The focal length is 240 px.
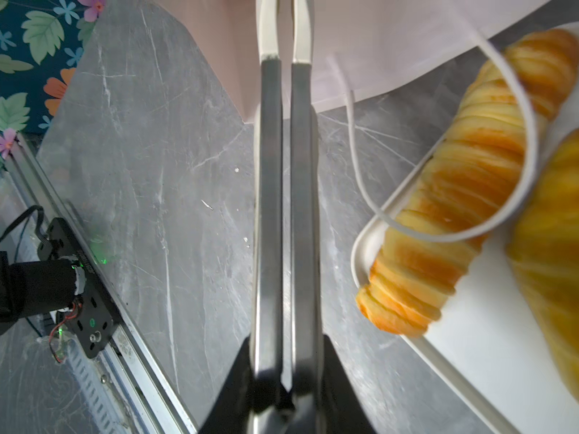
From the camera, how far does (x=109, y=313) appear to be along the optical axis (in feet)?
1.003

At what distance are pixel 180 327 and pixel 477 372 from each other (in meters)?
0.272

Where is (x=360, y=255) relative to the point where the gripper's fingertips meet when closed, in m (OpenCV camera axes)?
(0.062, -0.019, 0.106)

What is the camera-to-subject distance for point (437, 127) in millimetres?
190

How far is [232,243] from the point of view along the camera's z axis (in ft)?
0.841

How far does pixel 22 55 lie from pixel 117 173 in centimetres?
29.2

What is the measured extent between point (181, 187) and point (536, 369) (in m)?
0.337

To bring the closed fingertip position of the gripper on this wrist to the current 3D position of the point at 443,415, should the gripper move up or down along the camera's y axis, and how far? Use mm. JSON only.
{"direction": "down", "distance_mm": 87}

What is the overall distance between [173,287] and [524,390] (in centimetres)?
31.2

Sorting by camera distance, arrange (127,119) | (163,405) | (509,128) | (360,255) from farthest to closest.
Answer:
1. (127,119)
2. (163,405)
3. (360,255)
4. (509,128)

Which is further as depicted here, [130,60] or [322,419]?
[130,60]

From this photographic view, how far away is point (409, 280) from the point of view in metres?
0.159

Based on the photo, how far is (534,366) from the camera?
0.163 metres

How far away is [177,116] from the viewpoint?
0.295 m

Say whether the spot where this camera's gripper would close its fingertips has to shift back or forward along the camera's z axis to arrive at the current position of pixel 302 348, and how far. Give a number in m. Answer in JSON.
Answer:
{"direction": "back", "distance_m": 0.026}

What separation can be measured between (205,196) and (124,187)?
141 millimetres

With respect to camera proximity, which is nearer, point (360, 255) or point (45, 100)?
point (360, 255)

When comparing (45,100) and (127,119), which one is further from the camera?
(45,100)

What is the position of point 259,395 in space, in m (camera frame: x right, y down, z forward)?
(-0.008, 0.046, 0.068)

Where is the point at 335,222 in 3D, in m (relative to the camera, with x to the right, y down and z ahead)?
(0.041, 0.004, 0.217)

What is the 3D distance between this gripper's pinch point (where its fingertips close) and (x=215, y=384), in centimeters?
21.0

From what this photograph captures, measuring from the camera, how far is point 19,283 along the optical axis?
0.273 meters

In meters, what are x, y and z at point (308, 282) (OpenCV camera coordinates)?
(0.006, 0.018, 0.073)

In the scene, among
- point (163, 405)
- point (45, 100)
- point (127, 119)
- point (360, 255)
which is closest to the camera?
point (360, 255)

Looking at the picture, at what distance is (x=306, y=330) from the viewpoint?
7.1 cm

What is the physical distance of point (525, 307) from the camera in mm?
166

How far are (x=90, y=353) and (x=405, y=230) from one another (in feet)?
1.311
